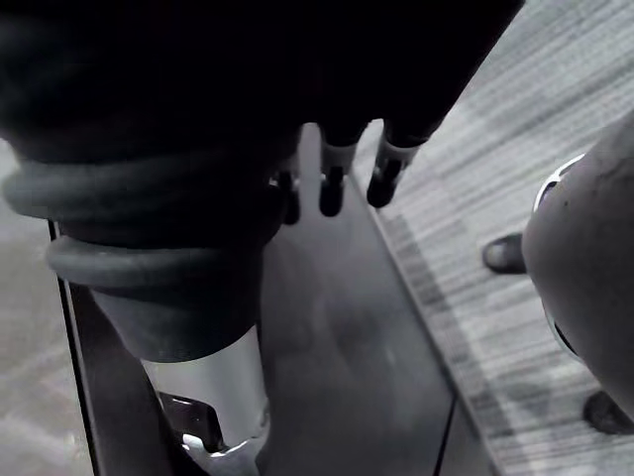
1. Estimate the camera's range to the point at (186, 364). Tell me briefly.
I'd say 2.7 inches.
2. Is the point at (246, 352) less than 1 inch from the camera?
no
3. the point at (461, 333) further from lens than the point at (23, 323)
yes
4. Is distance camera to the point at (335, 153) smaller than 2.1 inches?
no
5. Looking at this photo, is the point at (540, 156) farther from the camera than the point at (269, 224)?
yes
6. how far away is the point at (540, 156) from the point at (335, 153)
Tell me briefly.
approx 22.3 inches
